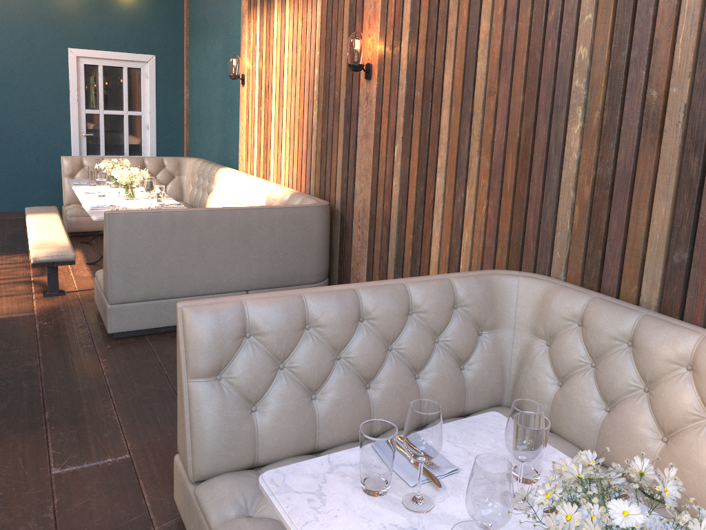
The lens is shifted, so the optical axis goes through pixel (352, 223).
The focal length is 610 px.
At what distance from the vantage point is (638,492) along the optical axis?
7.11 feet

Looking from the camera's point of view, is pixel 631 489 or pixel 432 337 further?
pixel 432 337

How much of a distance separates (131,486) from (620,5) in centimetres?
283

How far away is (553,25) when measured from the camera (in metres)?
2.85

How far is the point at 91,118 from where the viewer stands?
8.57m

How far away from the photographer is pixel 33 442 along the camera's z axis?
2.80 meters

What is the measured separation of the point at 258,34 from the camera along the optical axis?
6.20 m

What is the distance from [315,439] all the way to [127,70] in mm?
7677

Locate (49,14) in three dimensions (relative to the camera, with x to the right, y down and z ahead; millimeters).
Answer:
(-4004, -2761, 8042)

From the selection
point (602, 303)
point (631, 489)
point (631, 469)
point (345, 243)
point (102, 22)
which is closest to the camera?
point (631, 469)

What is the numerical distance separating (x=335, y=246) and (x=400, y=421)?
2.54 meters

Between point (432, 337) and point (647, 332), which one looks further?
point (432, 337)

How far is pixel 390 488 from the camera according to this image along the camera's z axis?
1475 millimetres

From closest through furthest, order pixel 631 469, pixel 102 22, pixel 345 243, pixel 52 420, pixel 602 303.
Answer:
pixel 631 469, pixel 602 303, pixel 52 420, pixel 345 243, pixel 102 22

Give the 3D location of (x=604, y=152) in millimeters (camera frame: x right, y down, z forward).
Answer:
(1084, -306, 2630)

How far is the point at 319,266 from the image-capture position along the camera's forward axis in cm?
468

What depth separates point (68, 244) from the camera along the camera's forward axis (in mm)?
4929

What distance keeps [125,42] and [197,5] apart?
1.16 meters

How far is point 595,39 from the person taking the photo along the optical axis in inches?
104

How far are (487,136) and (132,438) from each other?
91.8 inches

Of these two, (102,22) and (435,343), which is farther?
(102,22)

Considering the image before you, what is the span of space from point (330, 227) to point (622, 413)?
3.04 meters

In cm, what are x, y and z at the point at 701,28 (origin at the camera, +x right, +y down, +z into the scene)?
(129, -72, 227)
